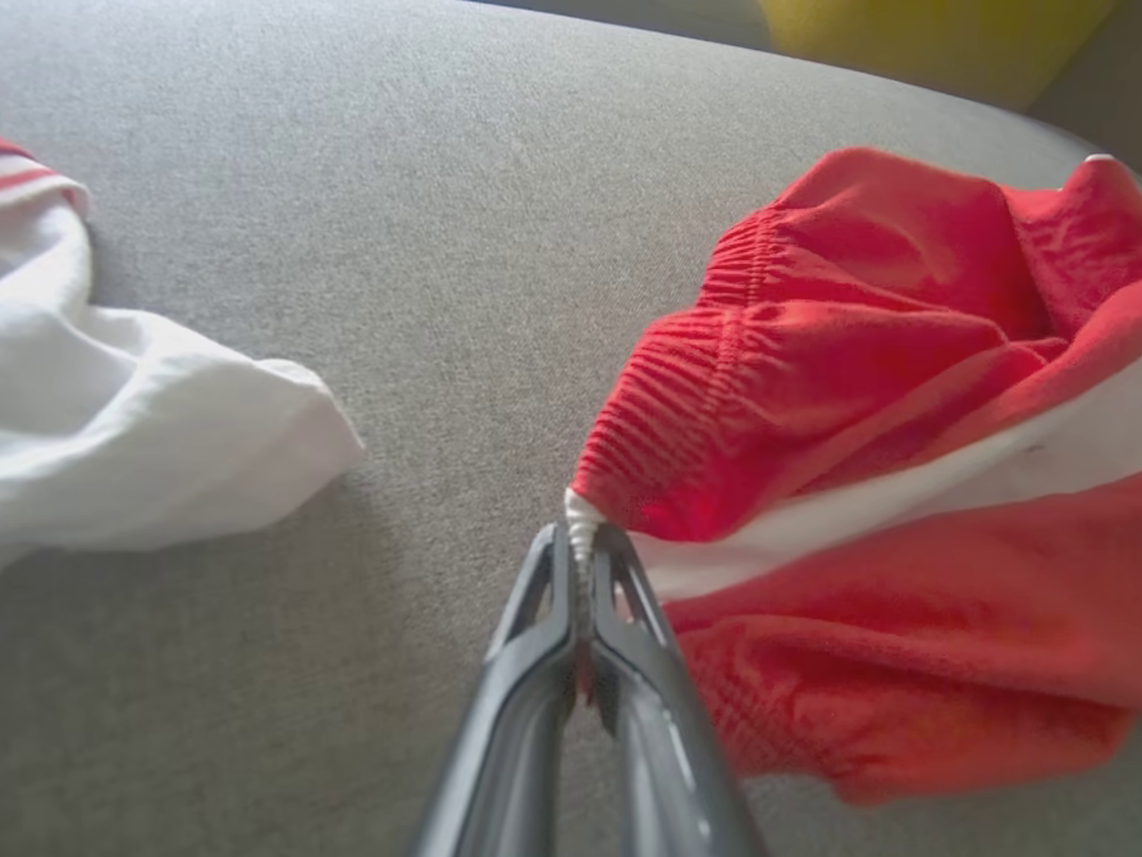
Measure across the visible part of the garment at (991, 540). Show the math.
Real span ≈ 17.0 cm
Edges: (818, 164), (1094, 762)
Apparent span = √((1094 - 818)² + (762 - 164)²) = 659 px
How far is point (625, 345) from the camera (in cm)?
17.6
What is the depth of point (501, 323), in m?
0.167
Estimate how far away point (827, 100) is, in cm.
32.8
